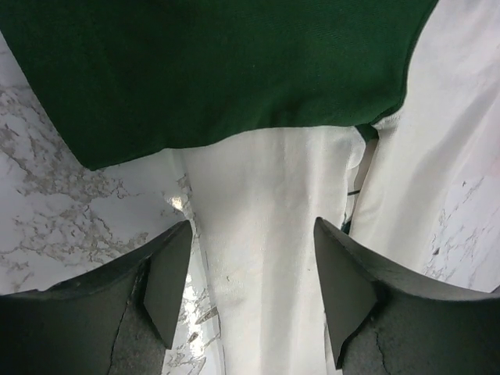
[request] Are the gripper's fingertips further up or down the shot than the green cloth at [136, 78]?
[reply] down
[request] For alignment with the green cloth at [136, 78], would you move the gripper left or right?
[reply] left
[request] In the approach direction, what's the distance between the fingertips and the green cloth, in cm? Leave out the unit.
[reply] 2
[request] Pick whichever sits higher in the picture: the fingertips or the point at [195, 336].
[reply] the fingertips
